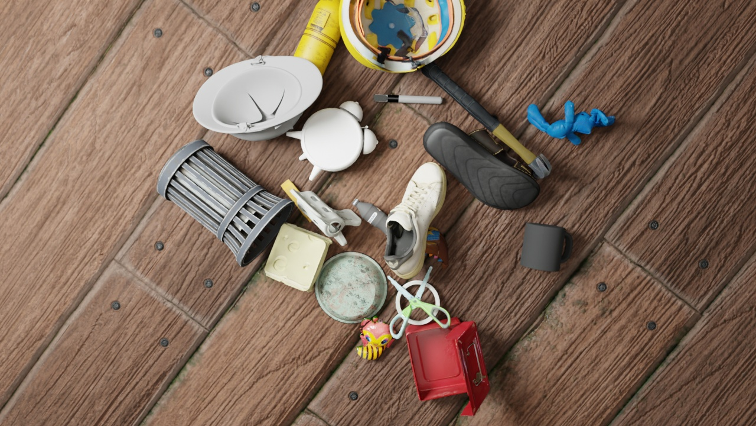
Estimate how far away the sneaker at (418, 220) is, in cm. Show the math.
Edge pixels: (432, 161), (395, 274)
Real span across the view ≈ 23.4 cm
Span in the image = sqrt((432 - 395)^2 + (274 - 161)^2) = 119 px
Focal length ≈ 540 px
Depth = focal length * real span / span in the image = 540 * 23.4 / 119 = 106.2 cm
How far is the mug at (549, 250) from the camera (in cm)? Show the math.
Edge pixels: (521, 247), (572, 247)
Real span across the view ≈ 10.3 cm
Span in the image = 572 - 521 = 51 px
Depth = focal length * real span / span in the image = 540 * 10.3 / 51 = 109.1 cm
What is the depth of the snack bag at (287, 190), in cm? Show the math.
Edge pixels: (281, 183), (311, 221)
Real span across the view ≈ 10.1 cm
Span in the image = sqrt((311 - 281)^2 + (221 - 183)^2) = 48 px
Depth = focal length * real span / span in the image = 540 * 10.1 / 48 = 113.6 cm
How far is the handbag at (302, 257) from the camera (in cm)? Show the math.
Edge pixels: (308, 230), (285, 285)
Real span across the view ≈ 12.3 cm
Span in the image = sqrt((308 - 285)^2 + (285 - 230)^2) = 60 px
Depth = focal length * real span / span in the image = 540 * 12.3 / 60 = 110.7 cm
